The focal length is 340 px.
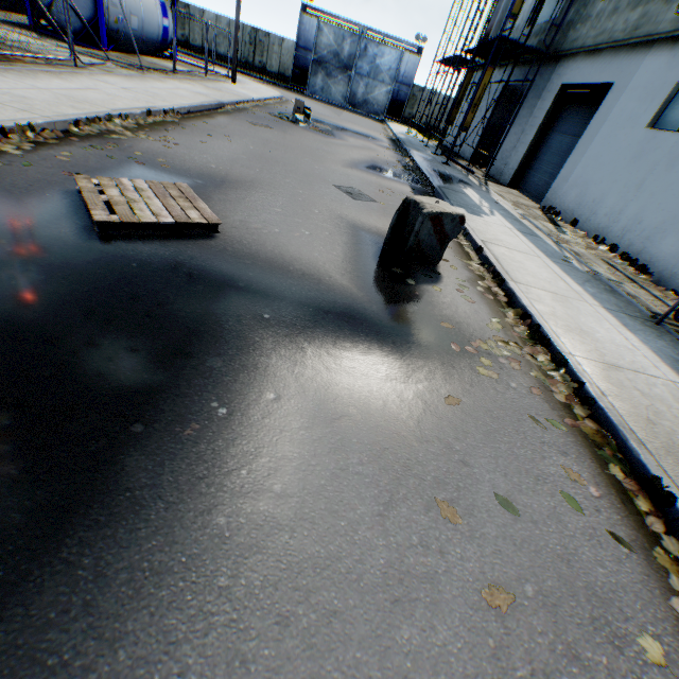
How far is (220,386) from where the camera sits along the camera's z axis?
2424 millimetres

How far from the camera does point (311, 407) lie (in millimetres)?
2500

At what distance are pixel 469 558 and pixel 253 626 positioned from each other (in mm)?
1217

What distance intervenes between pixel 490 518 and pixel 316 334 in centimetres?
198

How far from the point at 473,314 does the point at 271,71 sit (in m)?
39.2

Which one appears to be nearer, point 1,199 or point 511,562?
point 511,562

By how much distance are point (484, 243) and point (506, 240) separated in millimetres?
1105

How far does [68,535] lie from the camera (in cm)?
154

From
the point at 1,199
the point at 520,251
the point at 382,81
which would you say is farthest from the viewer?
the point at 382,81

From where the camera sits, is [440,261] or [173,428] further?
[440,261]

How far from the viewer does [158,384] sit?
2.30 m

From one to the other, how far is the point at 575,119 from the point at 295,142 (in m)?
10.5

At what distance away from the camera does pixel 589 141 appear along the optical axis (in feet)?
36.7

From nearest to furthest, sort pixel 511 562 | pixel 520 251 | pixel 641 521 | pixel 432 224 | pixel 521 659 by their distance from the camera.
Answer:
pixel 521 659 → pixel 511 562 → pixel 641 521 → pixel 432 224 → pixel 520 251

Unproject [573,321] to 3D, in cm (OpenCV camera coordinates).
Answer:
(324, -24, 471)

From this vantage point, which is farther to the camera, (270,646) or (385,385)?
(385,385)

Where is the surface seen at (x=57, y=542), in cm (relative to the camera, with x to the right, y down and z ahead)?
(-125, 90, 150)

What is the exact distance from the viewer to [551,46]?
13.5 m

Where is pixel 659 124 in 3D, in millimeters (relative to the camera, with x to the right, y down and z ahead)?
(8465, -5685, 8984)

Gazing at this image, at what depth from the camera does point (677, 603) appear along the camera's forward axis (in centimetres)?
205

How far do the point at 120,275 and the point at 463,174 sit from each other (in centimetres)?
1543

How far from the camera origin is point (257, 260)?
13.3ft

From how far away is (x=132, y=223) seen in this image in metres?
3.67
